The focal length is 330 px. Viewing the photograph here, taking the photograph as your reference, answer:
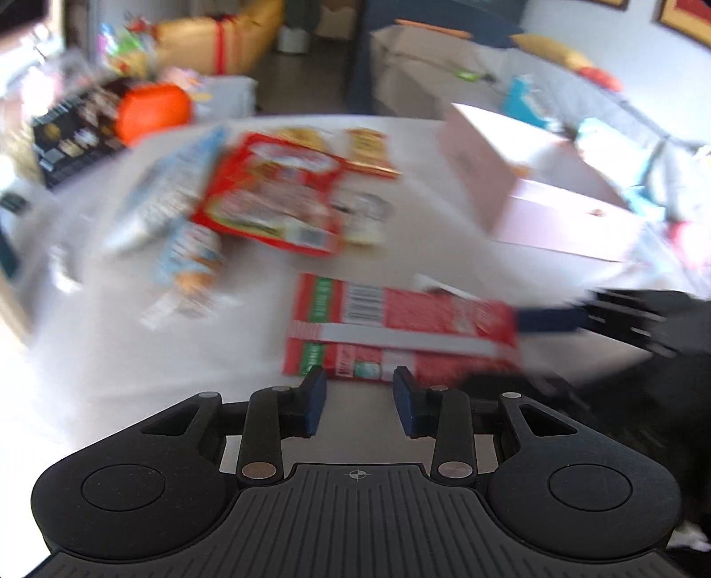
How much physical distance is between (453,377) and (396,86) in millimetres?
1563

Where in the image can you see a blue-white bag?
[165, 200]

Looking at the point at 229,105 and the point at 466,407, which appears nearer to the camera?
the point at 466,407

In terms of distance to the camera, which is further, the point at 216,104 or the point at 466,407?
the point at 216,104

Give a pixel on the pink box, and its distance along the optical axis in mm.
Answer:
(525, 196), 247 mm

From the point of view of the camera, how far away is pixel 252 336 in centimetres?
17.9

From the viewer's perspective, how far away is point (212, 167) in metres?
0.223

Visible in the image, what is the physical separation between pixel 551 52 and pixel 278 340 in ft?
5.643

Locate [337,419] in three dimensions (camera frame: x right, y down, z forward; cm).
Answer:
(-0.9, 6.2, 15.8)

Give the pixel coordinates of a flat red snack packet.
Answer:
(400, 329)

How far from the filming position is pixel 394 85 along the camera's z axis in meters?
1.358

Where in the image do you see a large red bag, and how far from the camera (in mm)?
(276,196), 216 mm

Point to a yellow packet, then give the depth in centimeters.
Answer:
[369, 151], 31.3 centimeters

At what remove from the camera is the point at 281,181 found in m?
0.222

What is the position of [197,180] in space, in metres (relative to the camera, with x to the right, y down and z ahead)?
(-0.108, -0.077, 0.199)

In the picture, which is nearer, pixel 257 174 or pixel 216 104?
pixel 257 174

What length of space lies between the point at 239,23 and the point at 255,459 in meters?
1.938

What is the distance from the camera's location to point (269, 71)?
2433 millimetres

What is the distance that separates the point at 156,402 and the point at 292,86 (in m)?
2.618

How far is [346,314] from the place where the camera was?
190 millimetres

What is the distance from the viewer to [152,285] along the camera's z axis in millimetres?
189

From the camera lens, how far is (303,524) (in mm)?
45
